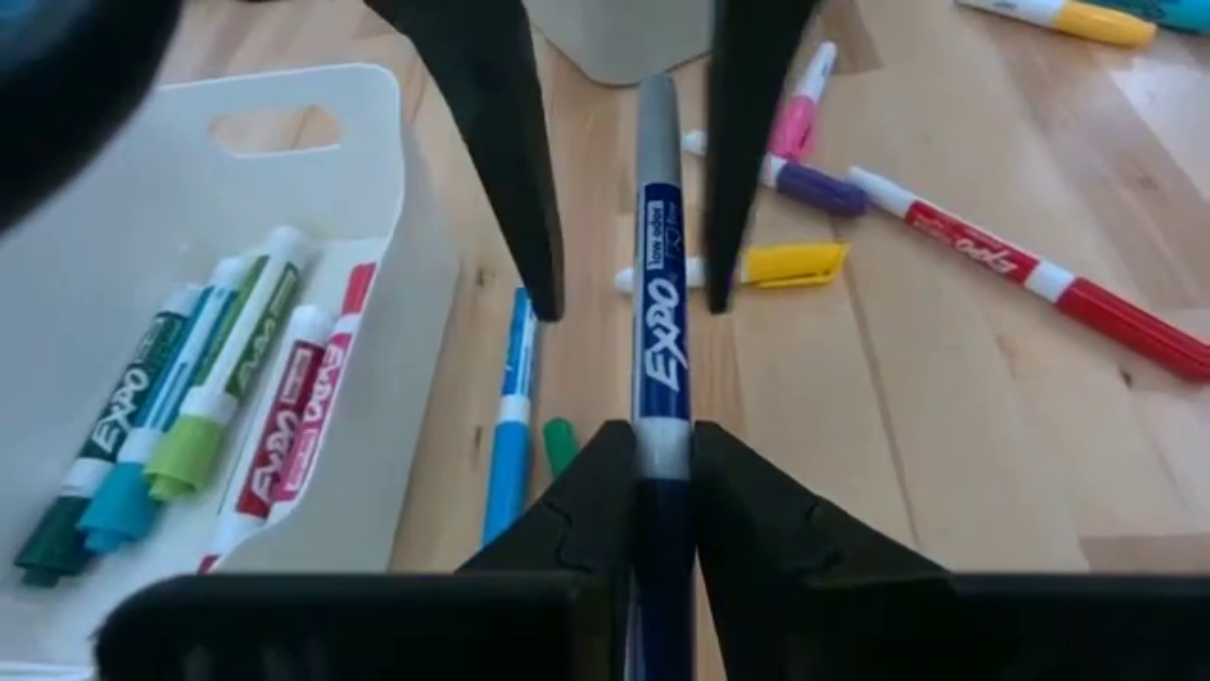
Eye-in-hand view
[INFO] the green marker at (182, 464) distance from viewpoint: 21.3 centimeters
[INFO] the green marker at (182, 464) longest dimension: 12.0 centimeters
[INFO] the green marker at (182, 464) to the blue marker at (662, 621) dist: 20.2 centimeters
